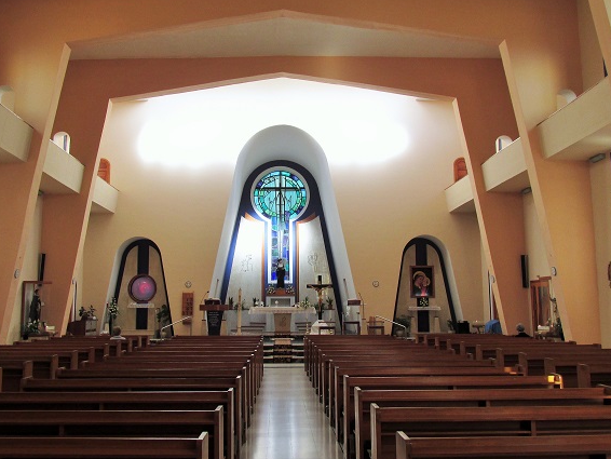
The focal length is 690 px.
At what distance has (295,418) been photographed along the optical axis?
6.90 metres

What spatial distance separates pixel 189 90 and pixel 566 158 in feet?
22.1

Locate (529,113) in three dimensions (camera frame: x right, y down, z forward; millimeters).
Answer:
(3246, -1677, 10171)

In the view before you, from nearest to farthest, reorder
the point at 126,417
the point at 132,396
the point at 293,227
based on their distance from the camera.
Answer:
the point at 126,417, the point at 132,396, the point at 293,227

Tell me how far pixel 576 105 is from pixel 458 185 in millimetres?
6367

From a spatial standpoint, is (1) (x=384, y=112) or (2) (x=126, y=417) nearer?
(2) (x=126, y=417)

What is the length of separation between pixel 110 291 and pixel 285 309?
14.3 feet

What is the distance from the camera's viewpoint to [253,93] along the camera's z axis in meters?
16.3

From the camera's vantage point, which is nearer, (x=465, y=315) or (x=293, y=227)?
(x=465, y=315)

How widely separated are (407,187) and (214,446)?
13795 mm

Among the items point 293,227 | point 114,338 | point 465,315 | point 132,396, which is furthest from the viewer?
point 293,227

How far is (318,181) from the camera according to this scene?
20098 millimetres

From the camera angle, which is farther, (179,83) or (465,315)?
(465,315)

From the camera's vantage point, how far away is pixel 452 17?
1003cm

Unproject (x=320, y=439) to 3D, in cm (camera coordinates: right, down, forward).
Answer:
(12, 174, 582)

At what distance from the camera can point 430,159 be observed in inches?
654

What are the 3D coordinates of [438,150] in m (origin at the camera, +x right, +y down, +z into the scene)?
(3.17, -1.88, 16.62)

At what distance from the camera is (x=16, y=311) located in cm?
1155

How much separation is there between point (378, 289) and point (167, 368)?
1130 cm

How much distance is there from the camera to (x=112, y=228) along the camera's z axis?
16117 millimetres

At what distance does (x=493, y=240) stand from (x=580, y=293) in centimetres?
262

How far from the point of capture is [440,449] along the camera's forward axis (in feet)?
8.69

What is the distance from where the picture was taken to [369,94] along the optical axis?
16.4m
